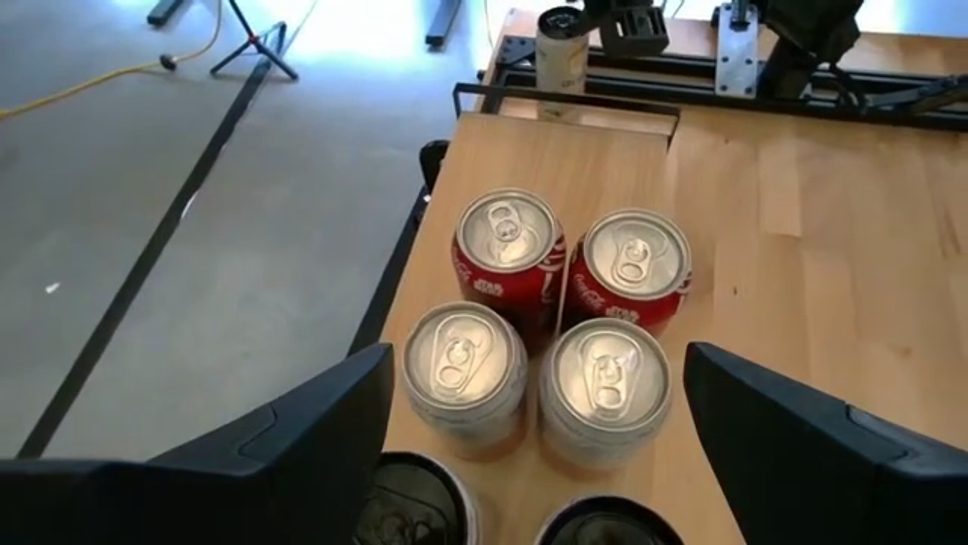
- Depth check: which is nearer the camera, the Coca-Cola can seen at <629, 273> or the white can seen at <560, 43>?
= Coca-Cola can
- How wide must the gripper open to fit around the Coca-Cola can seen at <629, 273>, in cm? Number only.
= 5.9
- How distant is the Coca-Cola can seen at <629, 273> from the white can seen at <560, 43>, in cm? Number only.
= 35.6
